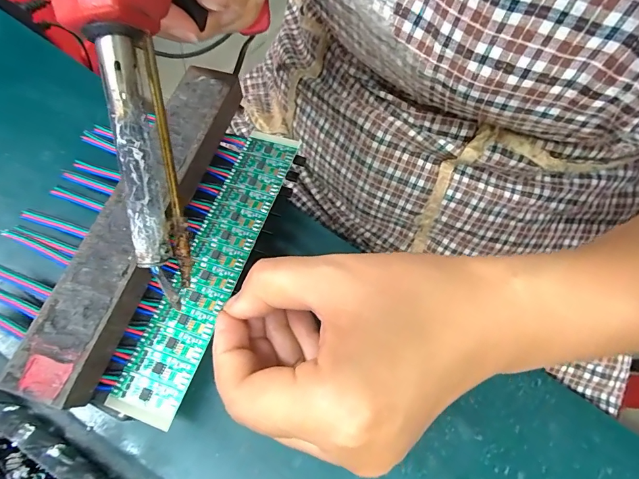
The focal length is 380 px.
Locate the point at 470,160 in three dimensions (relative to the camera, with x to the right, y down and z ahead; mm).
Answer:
(97, -51, 245)

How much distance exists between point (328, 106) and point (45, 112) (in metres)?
0.195

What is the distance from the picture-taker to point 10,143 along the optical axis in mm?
247

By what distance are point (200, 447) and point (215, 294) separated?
7.2 centimetres

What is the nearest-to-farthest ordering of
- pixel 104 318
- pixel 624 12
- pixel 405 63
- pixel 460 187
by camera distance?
1. pixel 624 12
2. pixel 104 318
3. pixel 405 63
4. pixel 460 187

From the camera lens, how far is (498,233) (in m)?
0.279

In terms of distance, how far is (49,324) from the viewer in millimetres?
163

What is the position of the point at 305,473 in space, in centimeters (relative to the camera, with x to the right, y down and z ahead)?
(-0.7, 10.8, 17.6)

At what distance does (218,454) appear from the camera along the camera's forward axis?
0.581 feet

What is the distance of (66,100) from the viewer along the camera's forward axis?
0.854 ft

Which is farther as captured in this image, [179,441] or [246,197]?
[246,197]

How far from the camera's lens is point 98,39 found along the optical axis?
0.437 feet

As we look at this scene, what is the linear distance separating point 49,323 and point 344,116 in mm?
218

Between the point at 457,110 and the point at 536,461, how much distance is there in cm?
17.7

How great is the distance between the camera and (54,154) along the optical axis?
24.3 centimetres

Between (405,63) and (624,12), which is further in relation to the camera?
(405,63)

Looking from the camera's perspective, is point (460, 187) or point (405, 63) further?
point (460, 187)

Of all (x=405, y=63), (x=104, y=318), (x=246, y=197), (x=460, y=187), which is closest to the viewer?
(x=104, y=318)

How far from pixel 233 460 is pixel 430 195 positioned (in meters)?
0.204

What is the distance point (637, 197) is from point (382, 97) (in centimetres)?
20.6

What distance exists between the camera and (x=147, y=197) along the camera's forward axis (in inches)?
5.65

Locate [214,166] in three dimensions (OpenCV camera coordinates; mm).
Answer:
(-62, -43, 224)

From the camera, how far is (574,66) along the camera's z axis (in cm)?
14.7
